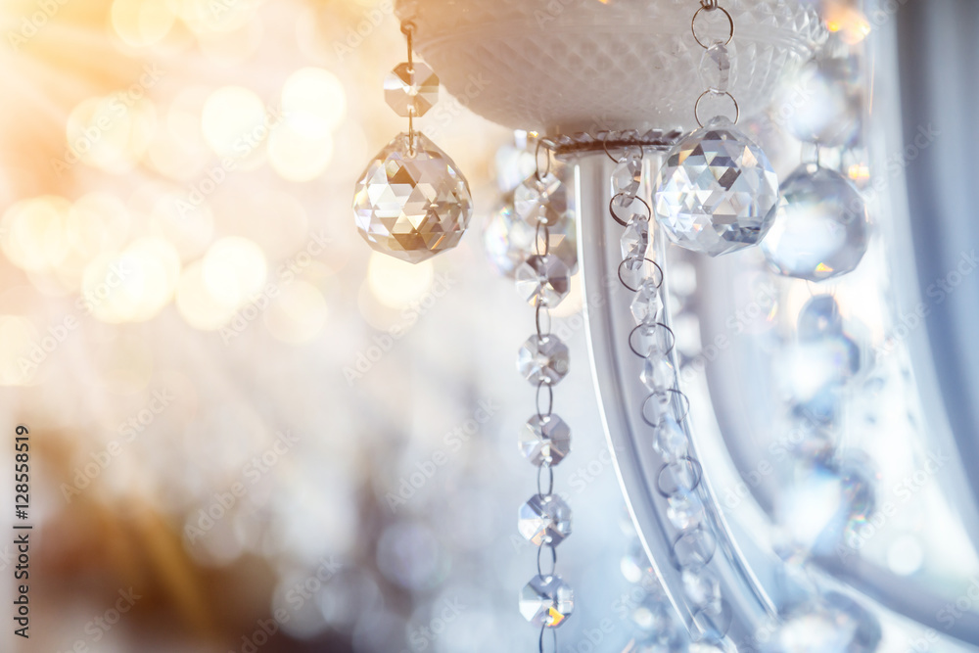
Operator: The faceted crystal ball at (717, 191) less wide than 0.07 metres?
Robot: yes
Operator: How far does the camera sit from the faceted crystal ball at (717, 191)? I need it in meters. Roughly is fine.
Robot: 0.29 metres from the camera.
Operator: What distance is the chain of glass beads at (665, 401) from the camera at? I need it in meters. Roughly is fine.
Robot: Somewhere near 0.42 metres.
